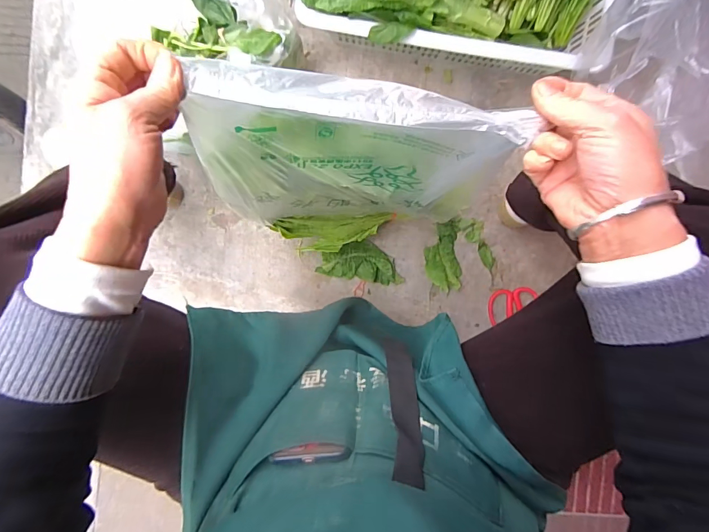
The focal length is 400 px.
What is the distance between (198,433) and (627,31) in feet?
2.43

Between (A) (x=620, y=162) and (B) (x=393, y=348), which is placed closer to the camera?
(A) (x=620, y=162)

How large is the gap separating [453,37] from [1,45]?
97.6 centimetres

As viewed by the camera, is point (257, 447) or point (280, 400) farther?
point (280, 400)

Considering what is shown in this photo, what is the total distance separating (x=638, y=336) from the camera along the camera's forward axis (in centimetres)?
26.2

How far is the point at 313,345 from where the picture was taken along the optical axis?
1.631 ft

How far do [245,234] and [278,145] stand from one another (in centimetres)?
42.4

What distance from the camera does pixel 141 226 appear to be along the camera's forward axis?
0.26 m

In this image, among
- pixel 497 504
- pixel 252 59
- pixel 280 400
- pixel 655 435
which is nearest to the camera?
pixel 655 435

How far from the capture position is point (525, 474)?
0.38 m

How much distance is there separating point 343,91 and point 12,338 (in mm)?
270

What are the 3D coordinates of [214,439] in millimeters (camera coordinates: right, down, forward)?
(-144, 178, 415)

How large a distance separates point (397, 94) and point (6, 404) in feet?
1.06

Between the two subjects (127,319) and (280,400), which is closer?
(127,319)

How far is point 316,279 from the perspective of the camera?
761mm

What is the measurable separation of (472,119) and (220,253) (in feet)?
1.90

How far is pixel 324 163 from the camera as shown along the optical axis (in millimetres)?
400

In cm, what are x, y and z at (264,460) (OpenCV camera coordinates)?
(-8.3, 18.0, 37.6)

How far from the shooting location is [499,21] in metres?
0.63

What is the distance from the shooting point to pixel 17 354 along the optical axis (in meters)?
0.25

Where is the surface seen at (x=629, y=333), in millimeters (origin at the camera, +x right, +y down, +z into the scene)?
(183, 45, 267)

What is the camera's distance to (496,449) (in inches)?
15.11

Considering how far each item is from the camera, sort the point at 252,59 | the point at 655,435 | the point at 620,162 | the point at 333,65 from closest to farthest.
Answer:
the point at 620,162 → the point at 655,435 → the point at 252,59 → the point at 333,65
